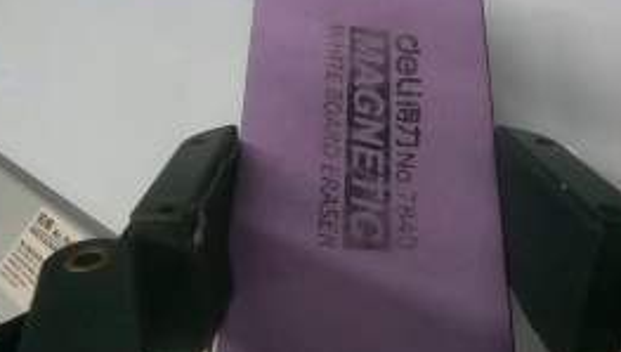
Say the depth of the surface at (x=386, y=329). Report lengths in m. Approximately 0.082 meters.
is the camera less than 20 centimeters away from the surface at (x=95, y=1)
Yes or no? No.
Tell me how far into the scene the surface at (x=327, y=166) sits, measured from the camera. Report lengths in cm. Approximately 8.9 centimeters.
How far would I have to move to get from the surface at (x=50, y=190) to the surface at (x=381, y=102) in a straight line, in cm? Approximately 16.5 centimeters.
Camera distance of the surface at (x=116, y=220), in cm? Approximately 18.9 centimeters.
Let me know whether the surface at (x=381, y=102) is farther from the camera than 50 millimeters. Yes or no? Yes.
